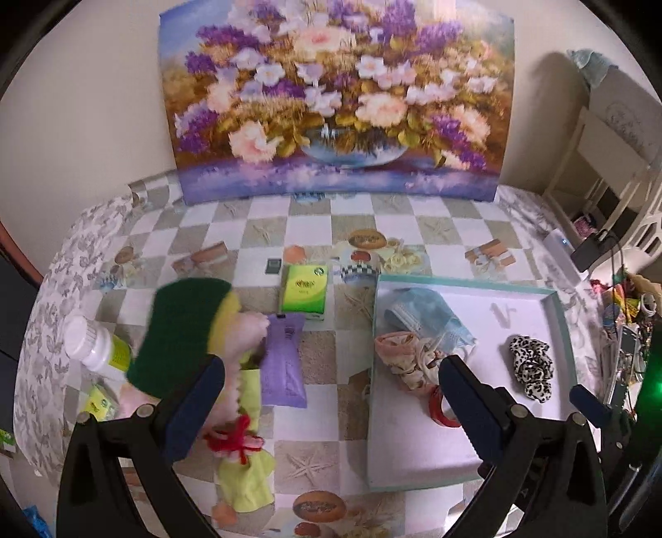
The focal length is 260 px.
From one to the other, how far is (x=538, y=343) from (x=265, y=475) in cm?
35.2

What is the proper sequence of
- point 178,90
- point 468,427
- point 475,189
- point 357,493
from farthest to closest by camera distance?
point 475,189 → point 178,90 → point 357,493 → point 468,427

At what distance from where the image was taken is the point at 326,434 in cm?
22.6

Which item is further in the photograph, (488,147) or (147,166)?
(147,166)

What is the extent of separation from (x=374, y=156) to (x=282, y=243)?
0.664 feet

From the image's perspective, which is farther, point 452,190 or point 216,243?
point 452,190

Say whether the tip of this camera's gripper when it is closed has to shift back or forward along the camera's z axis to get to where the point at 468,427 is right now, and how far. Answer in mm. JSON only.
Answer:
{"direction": "back", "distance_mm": 56}

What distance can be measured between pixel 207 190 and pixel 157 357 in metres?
0.352

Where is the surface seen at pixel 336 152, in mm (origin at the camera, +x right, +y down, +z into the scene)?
(10, -207, 363)

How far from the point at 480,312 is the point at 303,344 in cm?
22.9

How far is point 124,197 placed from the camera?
1.505ft

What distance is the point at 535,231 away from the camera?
37.6cm

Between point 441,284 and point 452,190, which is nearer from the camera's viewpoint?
point 441,284

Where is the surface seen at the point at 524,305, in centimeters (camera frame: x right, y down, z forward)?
(28.4, 3.1, 29.2)

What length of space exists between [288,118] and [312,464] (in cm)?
45.0

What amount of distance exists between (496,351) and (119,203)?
0.812 meters

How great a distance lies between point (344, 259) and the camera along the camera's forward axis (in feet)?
1.109

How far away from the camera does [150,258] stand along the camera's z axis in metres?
0.350

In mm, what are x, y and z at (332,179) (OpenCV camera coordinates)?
(5, -172, 395)

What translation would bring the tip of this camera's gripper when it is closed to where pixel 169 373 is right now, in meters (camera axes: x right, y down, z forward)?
(-0.103, 0.022, 0.001)

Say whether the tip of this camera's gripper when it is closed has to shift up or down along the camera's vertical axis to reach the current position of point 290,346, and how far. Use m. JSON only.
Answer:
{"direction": "down", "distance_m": 0.027}

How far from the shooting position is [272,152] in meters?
0.360

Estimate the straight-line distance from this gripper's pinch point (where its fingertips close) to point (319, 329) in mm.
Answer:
158

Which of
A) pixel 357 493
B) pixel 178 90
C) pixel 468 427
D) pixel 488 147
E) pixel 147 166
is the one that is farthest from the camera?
pixel 147 166

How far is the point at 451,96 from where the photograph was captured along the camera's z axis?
0.286 metres

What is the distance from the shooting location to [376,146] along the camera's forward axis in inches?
13.98

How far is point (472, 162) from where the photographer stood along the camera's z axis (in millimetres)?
359
